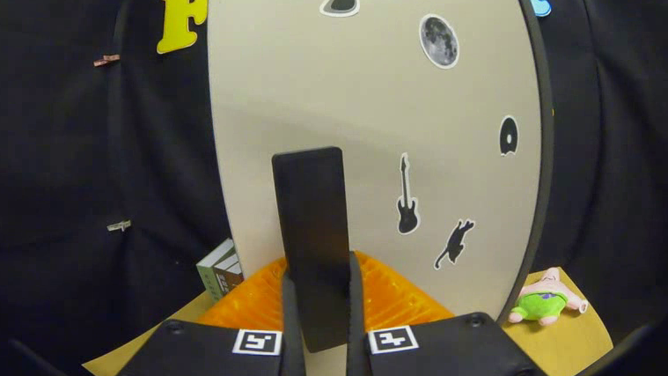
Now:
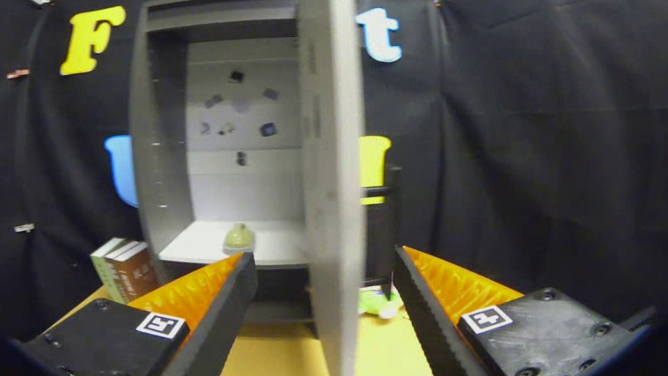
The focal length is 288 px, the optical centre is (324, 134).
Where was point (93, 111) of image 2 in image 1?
[196, 91]
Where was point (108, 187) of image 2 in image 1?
[215, 174]
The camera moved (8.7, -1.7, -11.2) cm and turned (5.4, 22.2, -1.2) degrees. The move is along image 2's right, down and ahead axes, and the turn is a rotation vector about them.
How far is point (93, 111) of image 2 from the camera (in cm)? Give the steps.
Match in image 1: (196, 91)
Lens distortion: too large to triangulate
Depth ≈ 79.7 cm
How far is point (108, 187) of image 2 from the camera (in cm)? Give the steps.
Match in image 1: (215, 174)
Lens distortion: too large to triangulate
Depth ≈ 82.0 cm
